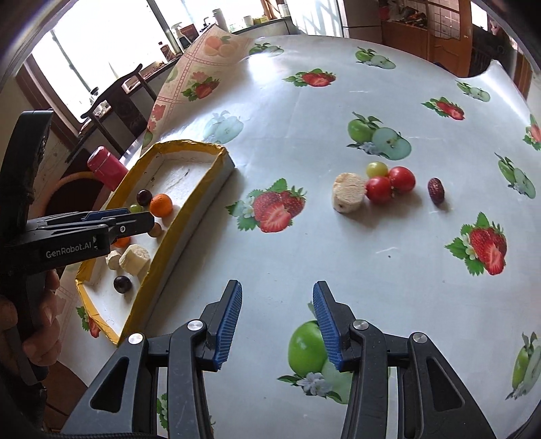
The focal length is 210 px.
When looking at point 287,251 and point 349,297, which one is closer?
point 349,297

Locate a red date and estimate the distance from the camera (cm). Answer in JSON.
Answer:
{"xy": [436, 191], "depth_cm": 16.8}

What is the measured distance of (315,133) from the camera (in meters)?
0.258

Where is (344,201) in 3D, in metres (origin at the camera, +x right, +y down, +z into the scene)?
(0.065, -0.030, 0.187)

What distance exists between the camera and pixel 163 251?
0.667ft

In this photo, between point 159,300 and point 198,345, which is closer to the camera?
point 198,345

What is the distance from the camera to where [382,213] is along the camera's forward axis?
7.69 inches

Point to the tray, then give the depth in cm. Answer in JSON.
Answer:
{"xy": [203, 189], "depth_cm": 23.5}

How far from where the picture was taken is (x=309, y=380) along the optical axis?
0.138m

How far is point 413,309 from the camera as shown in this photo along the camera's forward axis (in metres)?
0.142

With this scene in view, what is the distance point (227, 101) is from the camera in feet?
1.103

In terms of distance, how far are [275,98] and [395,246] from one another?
0.293m

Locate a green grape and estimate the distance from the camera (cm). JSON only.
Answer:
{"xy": [377, 169], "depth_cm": 20.1}

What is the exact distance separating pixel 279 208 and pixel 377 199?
0.108 m

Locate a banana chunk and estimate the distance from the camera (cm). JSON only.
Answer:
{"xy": [348, 197], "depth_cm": 18.8}

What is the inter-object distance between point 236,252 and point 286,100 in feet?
0.837

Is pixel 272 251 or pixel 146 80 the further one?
pixel 146 80

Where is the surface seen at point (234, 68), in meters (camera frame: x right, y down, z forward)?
(-0.097, -0.386, 0.365)

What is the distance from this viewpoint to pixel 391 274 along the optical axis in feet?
0.540

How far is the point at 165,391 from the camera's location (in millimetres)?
154

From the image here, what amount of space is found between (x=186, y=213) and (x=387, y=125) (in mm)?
295
